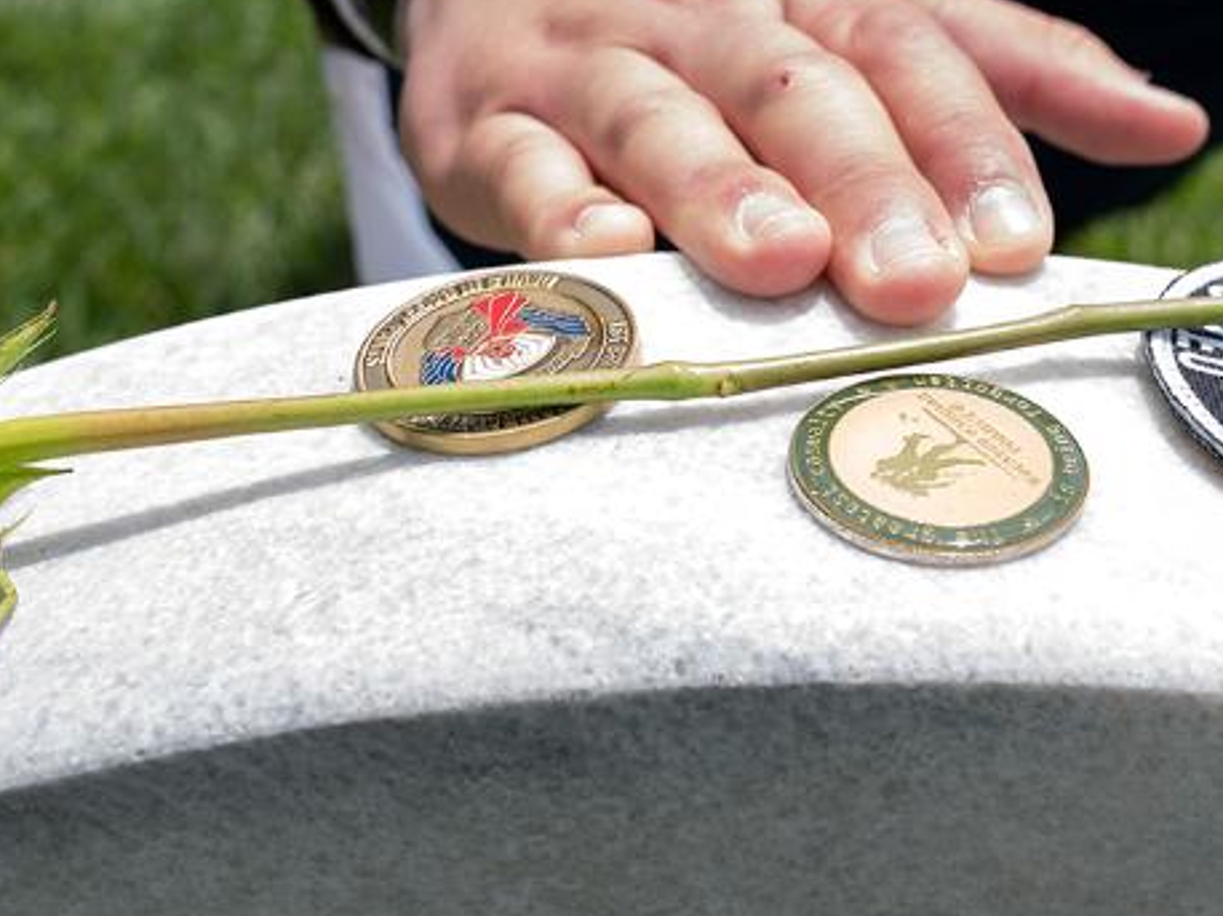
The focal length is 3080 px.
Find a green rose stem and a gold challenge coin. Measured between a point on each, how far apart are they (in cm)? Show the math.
Green rose stem: pixel (674, 375), depth ≈ 44.8 cm
Gold challenge coin: pixel (938, 468), depth ≈ 44.7 cm
Difference in the image plane ≈ 4.1 cm
Depth difference = 44.8 − 44.7 = 0.1 cm
Straight-line distance = √(difference in the image plane² + depth difference²) = √(4.1² + 0.1²) = 4.1 cm
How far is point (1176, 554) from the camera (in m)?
0.437
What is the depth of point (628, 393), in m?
0.450
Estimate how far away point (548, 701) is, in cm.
41.5
